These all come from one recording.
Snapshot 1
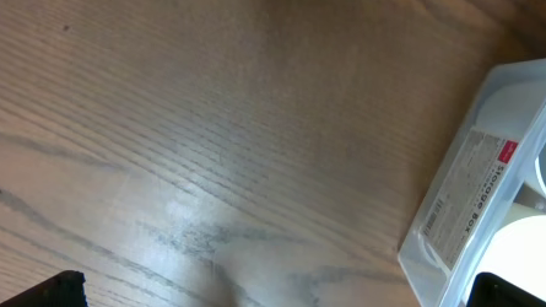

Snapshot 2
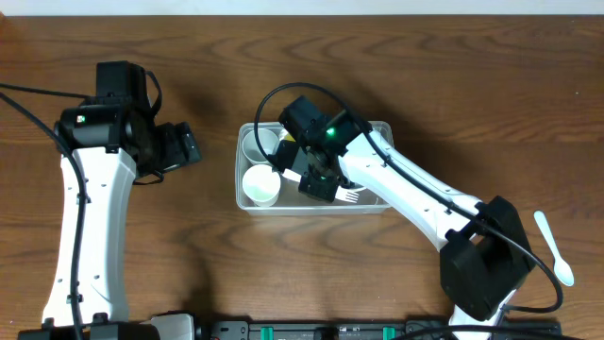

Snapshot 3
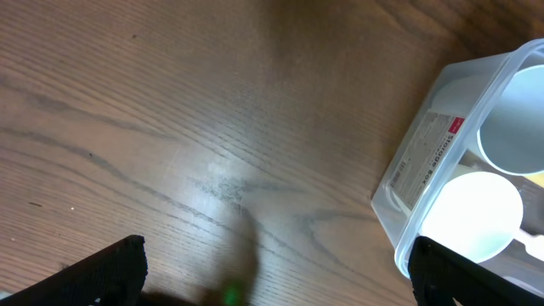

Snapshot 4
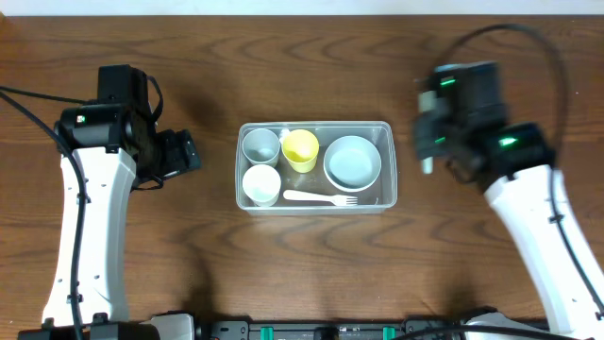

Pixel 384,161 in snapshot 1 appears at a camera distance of 29.1 cm.
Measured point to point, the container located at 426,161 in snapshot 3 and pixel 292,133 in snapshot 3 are 12.2 cm apart.
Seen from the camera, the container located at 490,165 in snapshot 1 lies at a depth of 21.9 cm.
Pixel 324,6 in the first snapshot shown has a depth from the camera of 26.6 cm.
